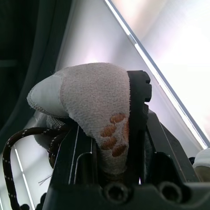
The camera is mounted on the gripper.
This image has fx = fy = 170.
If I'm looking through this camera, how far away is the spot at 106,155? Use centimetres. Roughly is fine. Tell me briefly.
Close to 7 centimeters.
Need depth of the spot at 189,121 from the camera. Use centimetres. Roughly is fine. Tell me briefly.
Its depth is about 96 centimeters.
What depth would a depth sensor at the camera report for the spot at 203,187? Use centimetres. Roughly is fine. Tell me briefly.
It's 5 centimeters away.
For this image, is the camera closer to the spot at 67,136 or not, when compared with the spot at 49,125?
Yep
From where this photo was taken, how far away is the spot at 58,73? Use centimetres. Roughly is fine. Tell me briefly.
Approximately 8 centimeters.
